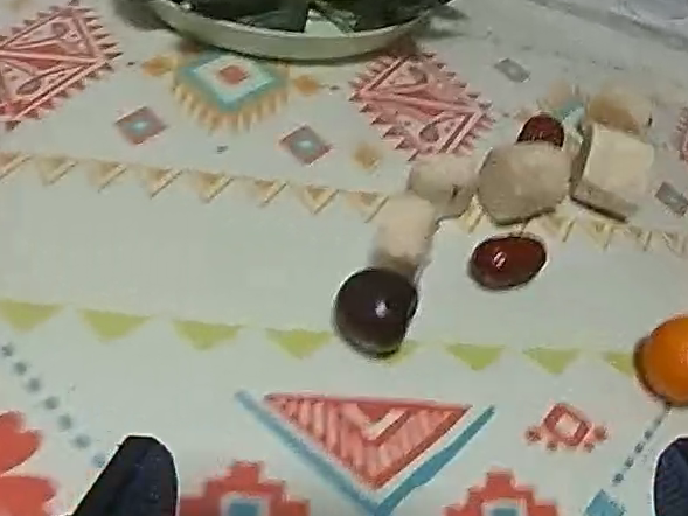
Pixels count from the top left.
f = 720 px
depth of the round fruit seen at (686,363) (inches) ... 9.4
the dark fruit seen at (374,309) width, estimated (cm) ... 2.4
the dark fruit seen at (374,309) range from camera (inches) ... 8.7
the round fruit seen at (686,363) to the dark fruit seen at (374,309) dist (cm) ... 11.2
